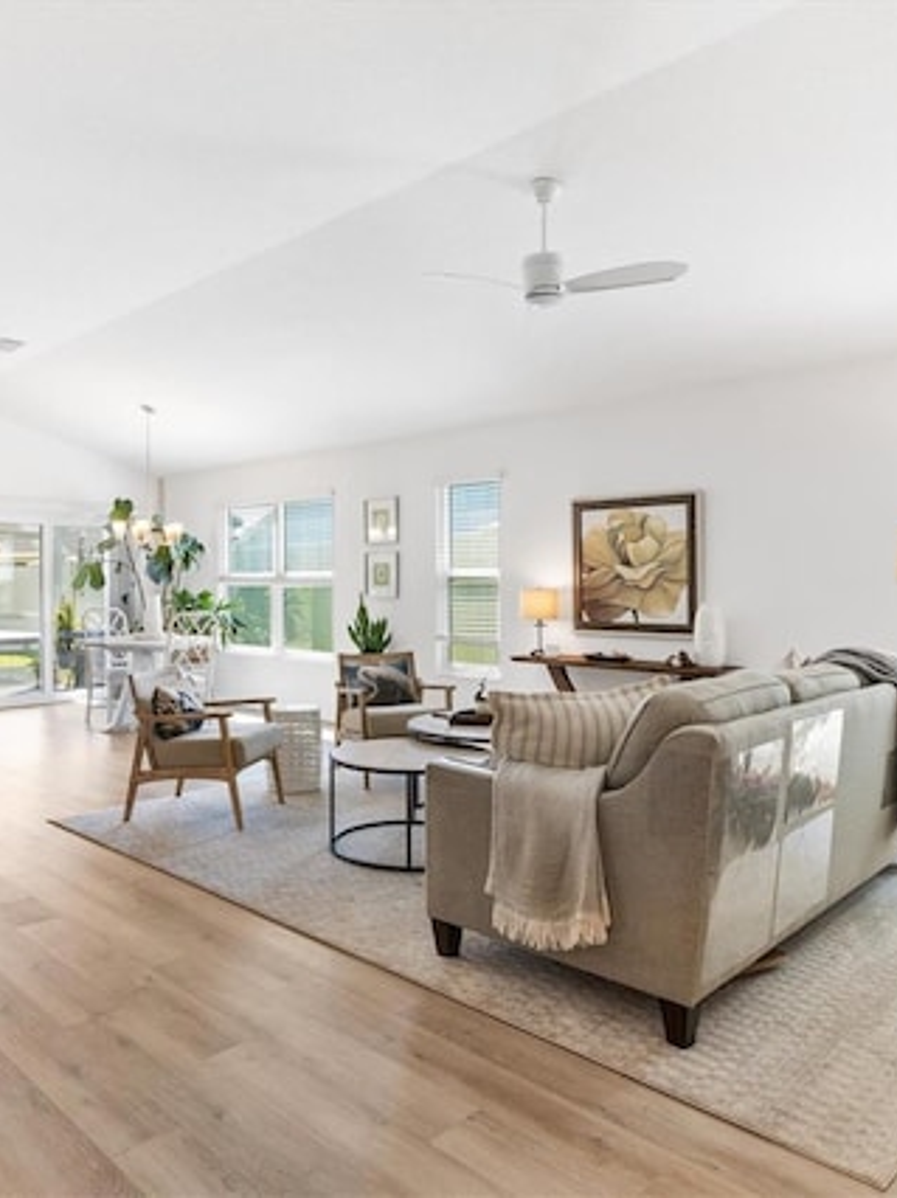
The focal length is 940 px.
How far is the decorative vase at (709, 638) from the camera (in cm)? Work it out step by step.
Opposite edges: (714, 604), (707, 667)
Actual size ≈ 37.2 cm
Size in the image = √((714 - 707)² + (667 - 604)²) = 63 px
Distance = focal length × actual size / size in the image = 940 × 37.2 / 63 = 555.0 cm
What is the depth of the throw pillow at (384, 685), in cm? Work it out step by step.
Opposite edges: (359, 686), (415, 686)
Actual size ≈ 35.8 cm
Size in the image = 415 - 359 = 56 px
Distance = focal length × actual size / size in the image = 940 × 35.8 / 56 = 600.9 cm
